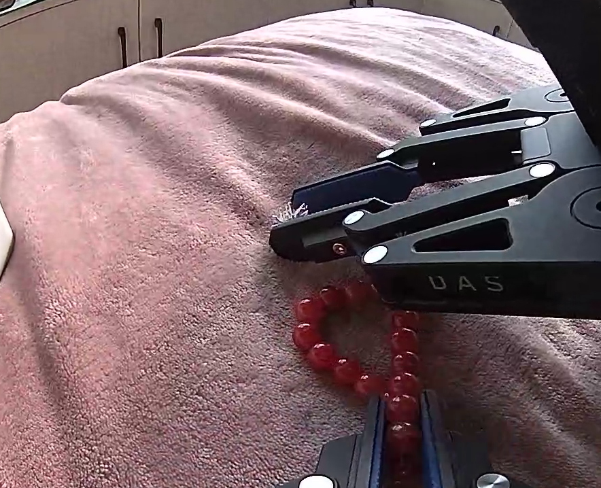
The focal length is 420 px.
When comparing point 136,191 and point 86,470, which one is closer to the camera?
point 86,470

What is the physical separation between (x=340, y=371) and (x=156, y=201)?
0.111m

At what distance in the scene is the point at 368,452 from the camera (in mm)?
84

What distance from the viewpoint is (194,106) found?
0.244m

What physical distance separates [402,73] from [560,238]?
230mm

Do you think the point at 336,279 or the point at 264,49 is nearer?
the point at 336,279

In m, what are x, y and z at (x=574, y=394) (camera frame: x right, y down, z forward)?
(0.085, 0.046, 0.104)

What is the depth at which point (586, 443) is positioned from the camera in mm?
92

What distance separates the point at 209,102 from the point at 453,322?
197 millimetres

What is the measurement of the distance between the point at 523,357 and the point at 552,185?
58 mm

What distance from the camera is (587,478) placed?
84 millimetres

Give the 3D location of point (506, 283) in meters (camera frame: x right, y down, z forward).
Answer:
(0.044, 0.008, 0.082)

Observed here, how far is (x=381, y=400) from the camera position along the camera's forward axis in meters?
0.103

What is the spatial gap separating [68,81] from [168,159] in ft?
2.258

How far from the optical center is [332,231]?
14.1 cm

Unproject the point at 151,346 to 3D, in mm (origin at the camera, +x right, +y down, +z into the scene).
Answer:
(-47, 30, 122)

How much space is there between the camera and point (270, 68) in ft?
0.916

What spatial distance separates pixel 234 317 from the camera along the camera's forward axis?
0.133 meters

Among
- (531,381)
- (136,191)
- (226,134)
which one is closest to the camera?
(531,381)

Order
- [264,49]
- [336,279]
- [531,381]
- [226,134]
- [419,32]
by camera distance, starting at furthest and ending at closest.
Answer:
[419,32]
[264,49]
[226,134]
[336,279]
[531,381]

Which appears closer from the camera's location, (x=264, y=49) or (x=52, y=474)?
(x=52, y=474)

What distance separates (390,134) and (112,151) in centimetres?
14.9

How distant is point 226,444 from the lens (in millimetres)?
100
